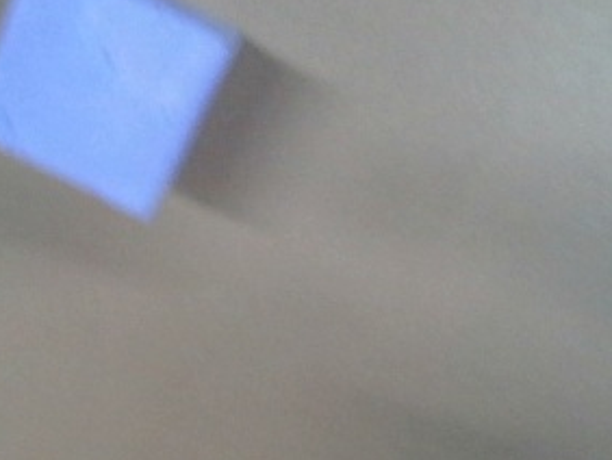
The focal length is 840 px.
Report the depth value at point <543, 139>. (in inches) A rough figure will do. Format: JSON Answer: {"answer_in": 12}
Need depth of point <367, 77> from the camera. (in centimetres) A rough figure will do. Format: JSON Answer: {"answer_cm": 30}
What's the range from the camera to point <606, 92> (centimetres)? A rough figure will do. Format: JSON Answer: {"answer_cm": 30}
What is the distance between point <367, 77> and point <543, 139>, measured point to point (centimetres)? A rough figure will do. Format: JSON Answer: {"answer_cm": 7}
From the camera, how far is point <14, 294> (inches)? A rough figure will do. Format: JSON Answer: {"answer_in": 13}
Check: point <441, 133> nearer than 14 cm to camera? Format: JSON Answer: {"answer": false}
